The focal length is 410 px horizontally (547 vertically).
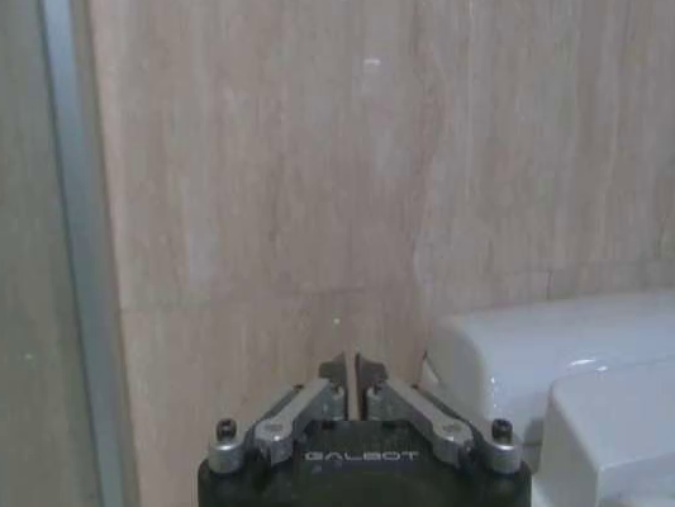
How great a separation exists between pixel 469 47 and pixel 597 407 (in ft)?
1.10

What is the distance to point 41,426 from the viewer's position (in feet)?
1.53

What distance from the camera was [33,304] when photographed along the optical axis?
0.44m

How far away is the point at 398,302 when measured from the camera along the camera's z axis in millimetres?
549

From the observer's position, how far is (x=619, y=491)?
0.960 ft

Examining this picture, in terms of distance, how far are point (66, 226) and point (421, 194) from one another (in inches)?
15.77

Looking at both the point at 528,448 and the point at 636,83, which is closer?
the point at 528,448

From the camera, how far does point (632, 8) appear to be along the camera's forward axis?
54.0 centimetres

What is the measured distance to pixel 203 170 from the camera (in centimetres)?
46.8

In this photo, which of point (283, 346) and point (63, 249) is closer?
point (63, 249)

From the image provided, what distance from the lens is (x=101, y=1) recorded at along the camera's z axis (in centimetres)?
41.7

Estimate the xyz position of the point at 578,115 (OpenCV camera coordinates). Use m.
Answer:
(0.326, -0.140, 0.553)

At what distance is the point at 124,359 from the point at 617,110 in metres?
0.69

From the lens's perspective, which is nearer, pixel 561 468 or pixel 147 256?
pixel 561 468

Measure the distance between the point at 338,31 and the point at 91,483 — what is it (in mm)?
491

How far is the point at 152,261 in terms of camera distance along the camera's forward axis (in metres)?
0.48

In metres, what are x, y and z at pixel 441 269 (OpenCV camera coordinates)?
(0.139, 0.016, 0.553)
